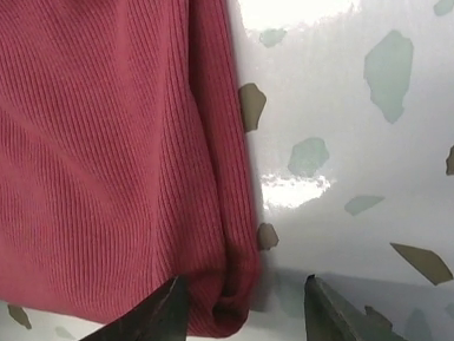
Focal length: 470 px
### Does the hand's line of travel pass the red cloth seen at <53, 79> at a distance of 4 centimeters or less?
no

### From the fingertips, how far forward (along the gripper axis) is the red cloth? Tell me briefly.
Around 5.7 centimeters forward.

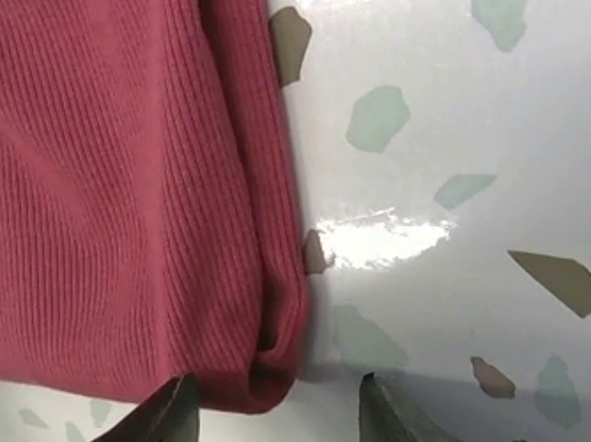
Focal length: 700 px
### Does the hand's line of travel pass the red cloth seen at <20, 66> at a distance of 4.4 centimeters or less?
no

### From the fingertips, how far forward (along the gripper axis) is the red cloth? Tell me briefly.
Around 6.0 centimeters forward.

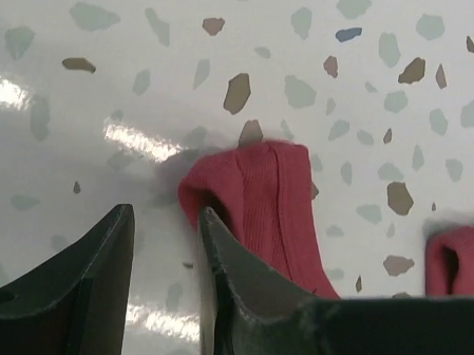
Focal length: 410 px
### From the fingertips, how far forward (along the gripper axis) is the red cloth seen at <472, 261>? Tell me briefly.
Around 1.7 centimeters forward.

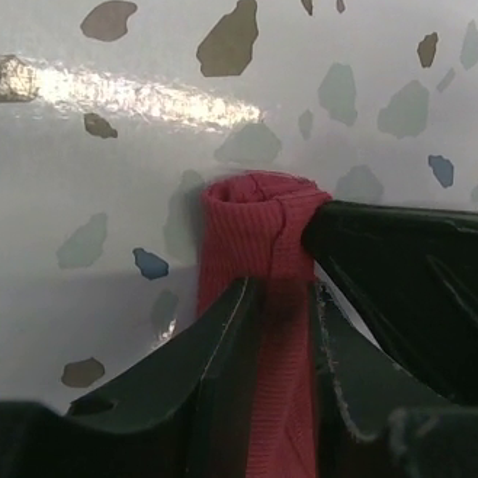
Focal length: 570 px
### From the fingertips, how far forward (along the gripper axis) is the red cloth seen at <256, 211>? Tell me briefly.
Around 1.5 centimeters forward.

